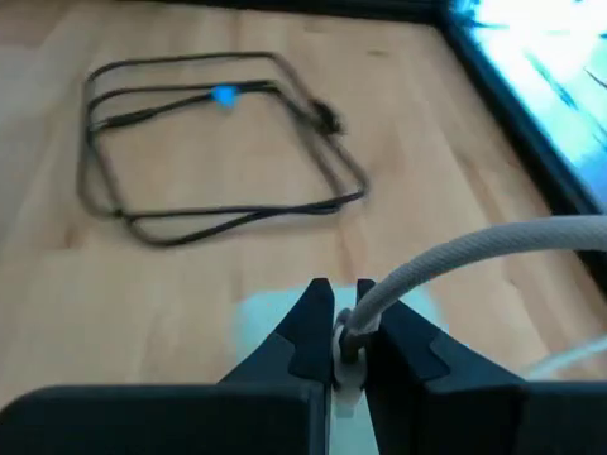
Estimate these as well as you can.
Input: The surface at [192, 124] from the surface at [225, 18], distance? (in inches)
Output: Approx. 7.5 in.
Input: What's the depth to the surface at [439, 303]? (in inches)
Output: Approx. 9.4 in.
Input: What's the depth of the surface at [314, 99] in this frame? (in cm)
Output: Approx. 34.5 cm.
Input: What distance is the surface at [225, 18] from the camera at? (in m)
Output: Approx. 0.444 m.
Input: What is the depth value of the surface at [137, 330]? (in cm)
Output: Approx. 20.9 cm.
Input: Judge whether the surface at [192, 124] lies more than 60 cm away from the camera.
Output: No.
